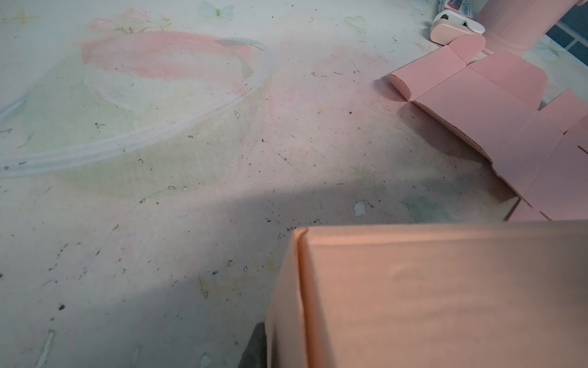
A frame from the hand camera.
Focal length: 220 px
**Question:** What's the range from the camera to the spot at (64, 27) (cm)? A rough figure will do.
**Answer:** 23

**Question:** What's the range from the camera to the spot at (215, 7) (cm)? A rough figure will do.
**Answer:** 30

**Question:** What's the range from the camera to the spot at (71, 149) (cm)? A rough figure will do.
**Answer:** 17

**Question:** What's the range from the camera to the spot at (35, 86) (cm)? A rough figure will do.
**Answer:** 19

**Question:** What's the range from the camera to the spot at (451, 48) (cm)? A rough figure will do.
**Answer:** 35

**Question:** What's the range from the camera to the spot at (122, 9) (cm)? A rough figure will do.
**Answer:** 27

